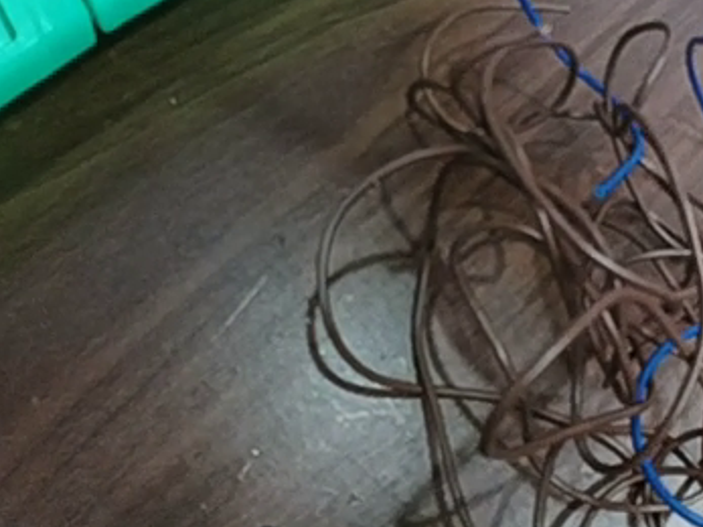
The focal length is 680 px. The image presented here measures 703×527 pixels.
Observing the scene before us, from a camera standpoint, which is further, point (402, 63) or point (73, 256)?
point (402, 63)

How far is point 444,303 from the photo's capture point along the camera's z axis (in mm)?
144

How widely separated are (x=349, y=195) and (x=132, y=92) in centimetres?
6.0

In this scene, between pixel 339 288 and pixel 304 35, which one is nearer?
pixel 339 288

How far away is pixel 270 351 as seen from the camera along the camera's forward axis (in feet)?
0.451

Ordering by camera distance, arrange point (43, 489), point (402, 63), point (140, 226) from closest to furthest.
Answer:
point (43, 489) < point (140, 226) < point (402, 63)

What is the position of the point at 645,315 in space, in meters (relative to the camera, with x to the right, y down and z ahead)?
(0.062, 0.012, 0.136)

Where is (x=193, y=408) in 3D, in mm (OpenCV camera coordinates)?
(-32, 29, 132)

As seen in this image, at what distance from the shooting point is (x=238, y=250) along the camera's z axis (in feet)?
0.475

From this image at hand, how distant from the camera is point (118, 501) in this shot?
124 mm

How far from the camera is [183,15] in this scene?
0.550 ft

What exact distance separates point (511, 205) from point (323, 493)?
0.252ft

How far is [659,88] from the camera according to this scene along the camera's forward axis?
6.76 inches

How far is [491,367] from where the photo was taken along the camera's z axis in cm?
13.9

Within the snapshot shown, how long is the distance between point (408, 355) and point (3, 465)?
0.087m

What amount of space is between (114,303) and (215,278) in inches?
0.88

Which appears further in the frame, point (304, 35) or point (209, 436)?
point (304, 35)

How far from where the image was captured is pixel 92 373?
5.22 inches

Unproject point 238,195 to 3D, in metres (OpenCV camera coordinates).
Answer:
(-0.025, -0.015, 0.150)

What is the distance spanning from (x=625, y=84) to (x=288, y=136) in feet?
0.303

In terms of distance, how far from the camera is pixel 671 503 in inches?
4.70

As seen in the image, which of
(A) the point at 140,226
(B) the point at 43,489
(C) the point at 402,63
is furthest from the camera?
(C) the point at 402,63
